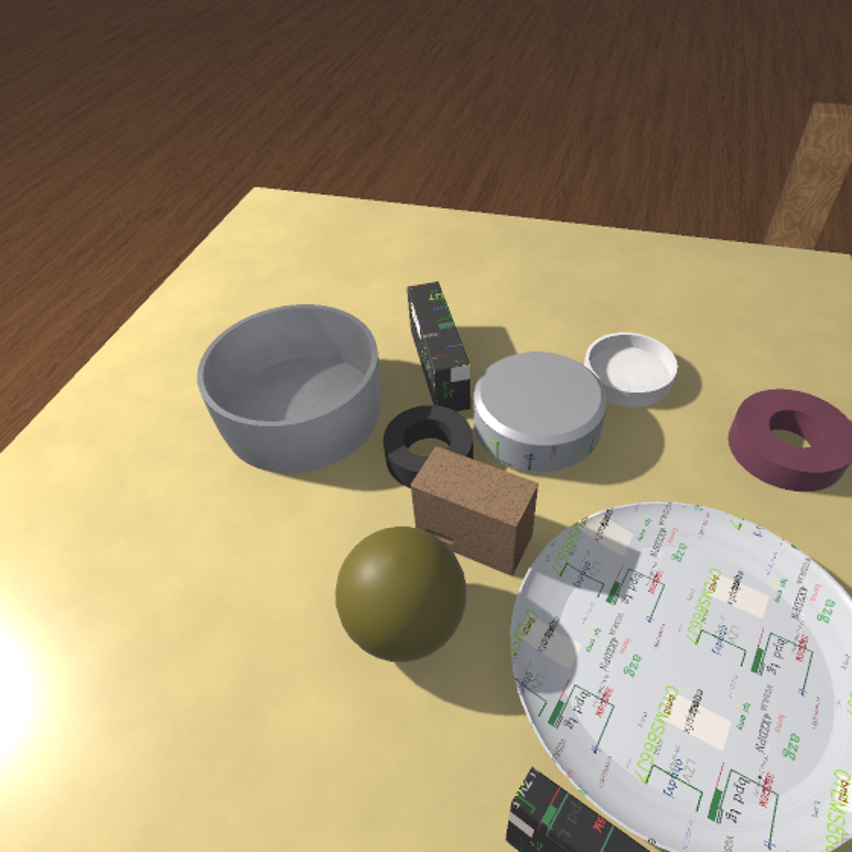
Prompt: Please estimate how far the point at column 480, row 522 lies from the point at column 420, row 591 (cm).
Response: 6.2

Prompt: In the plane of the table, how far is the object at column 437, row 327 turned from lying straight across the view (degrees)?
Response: 78

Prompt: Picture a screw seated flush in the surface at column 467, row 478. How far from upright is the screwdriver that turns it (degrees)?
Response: 0

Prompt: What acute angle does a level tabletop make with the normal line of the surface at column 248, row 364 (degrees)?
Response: 6

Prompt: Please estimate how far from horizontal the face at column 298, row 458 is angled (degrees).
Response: 84

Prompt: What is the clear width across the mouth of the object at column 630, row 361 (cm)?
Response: 5.8

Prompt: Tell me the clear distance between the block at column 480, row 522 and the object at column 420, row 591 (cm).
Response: 1.8

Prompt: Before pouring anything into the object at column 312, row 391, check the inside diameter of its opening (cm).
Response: 11.1

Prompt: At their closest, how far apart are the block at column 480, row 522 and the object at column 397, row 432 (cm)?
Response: 0.7

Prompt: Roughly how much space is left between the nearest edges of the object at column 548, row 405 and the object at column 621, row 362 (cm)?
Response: 1.1

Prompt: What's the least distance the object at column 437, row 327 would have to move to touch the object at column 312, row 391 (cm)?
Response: 3.3

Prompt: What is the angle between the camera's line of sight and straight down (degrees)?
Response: 43

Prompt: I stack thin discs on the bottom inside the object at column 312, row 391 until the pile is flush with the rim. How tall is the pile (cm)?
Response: 4.5

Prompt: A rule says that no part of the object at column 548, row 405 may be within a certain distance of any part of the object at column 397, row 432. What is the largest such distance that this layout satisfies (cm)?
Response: 0.5

